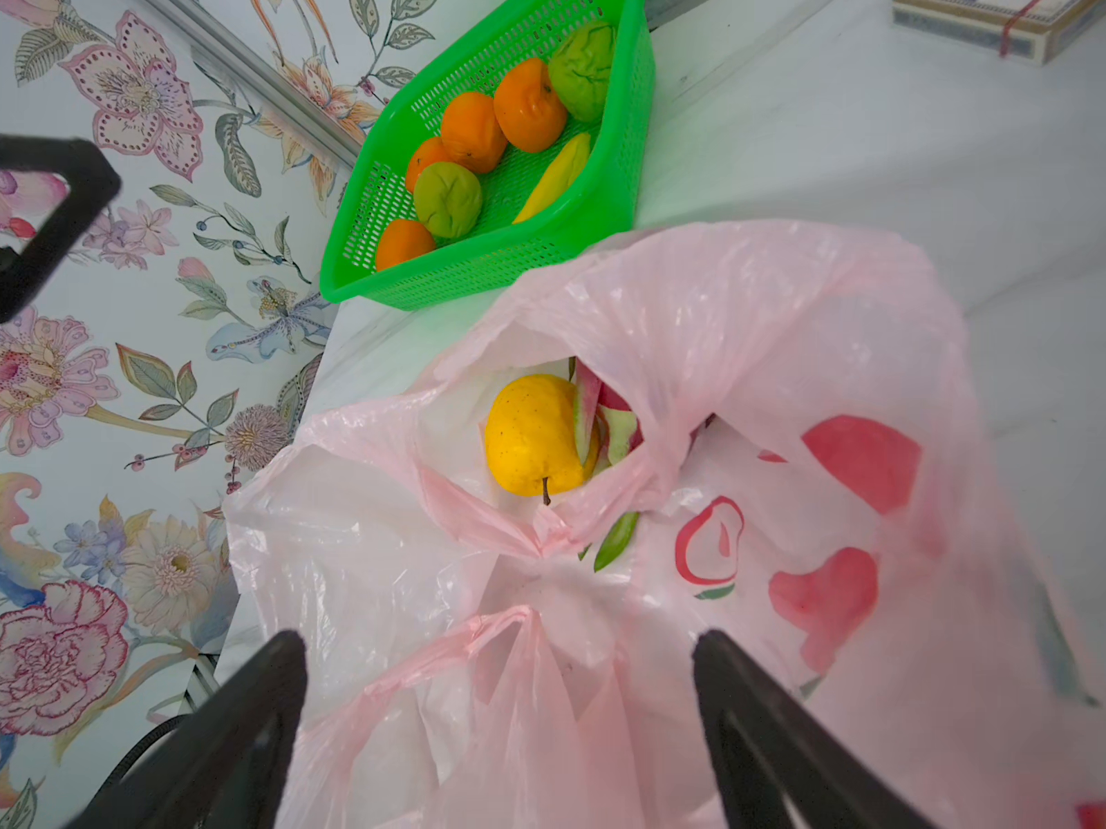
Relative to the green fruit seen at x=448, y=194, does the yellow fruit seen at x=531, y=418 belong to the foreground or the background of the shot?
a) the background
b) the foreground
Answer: b
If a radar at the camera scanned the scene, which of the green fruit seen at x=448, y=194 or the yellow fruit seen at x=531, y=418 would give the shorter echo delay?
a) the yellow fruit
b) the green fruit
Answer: a
